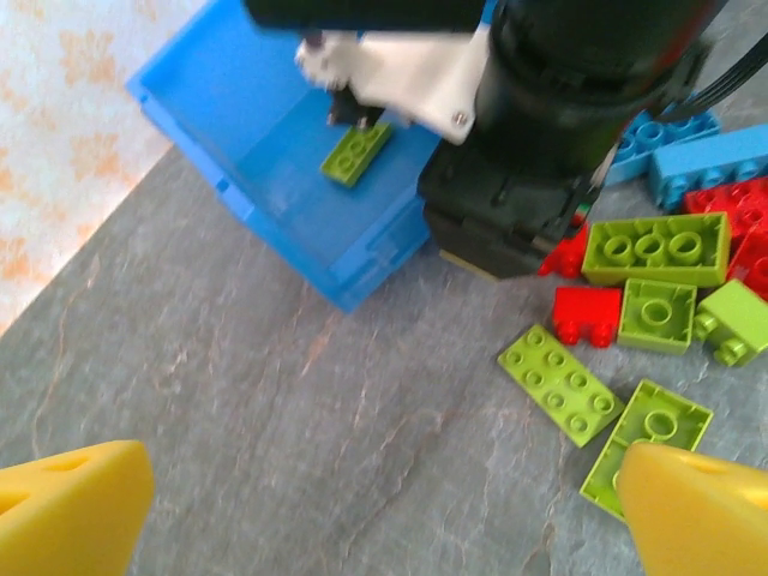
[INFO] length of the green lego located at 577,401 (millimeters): 63
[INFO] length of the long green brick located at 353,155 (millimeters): 54
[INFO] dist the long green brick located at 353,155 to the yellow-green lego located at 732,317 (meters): 0.27
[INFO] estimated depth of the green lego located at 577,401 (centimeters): 25
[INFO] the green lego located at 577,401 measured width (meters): 0.03
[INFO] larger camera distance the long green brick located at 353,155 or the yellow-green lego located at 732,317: long green brick
